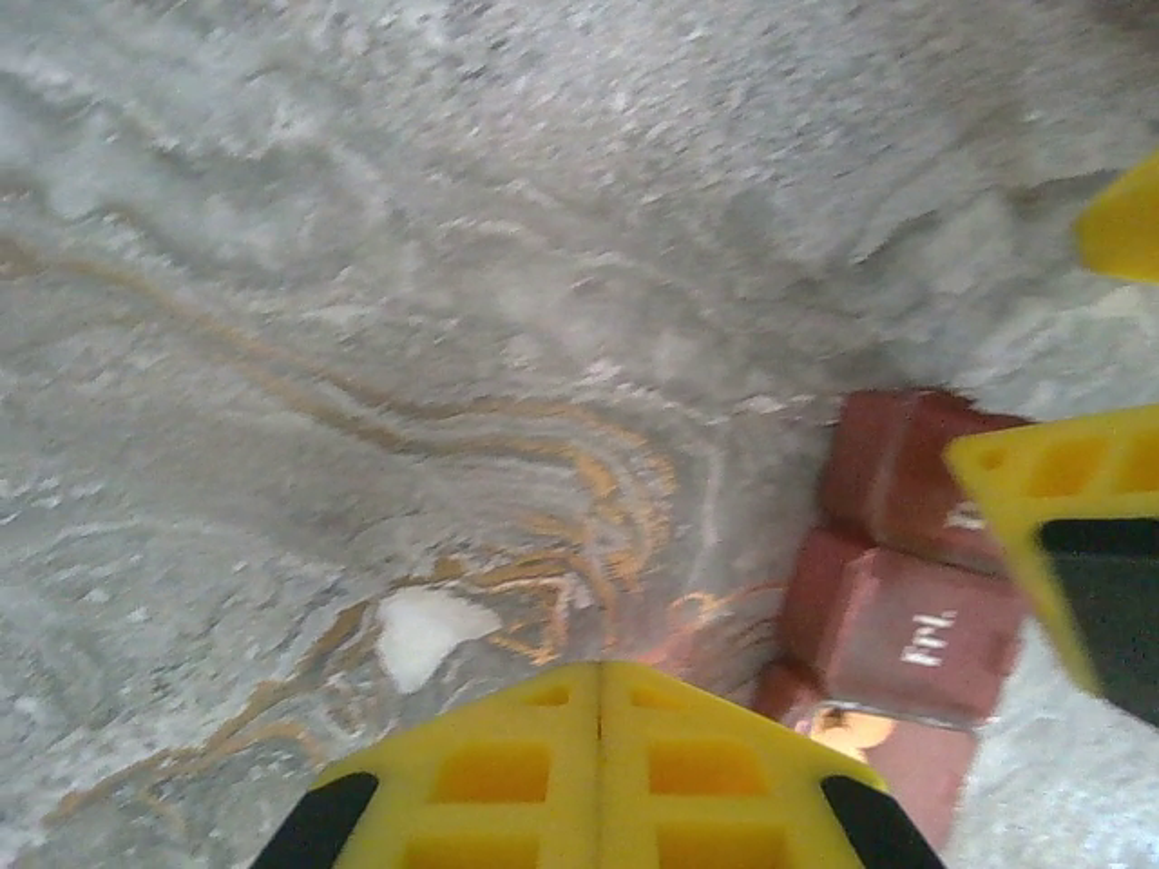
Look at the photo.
width of the red pill box at (x=902, y=634) (cm) ... 2.9
the red pill box at (x=902, y=634) depth (from camera) (cm) ... 12.6
approx. length of the red pill box at (x=902, y=634) (cm) ... 4.3
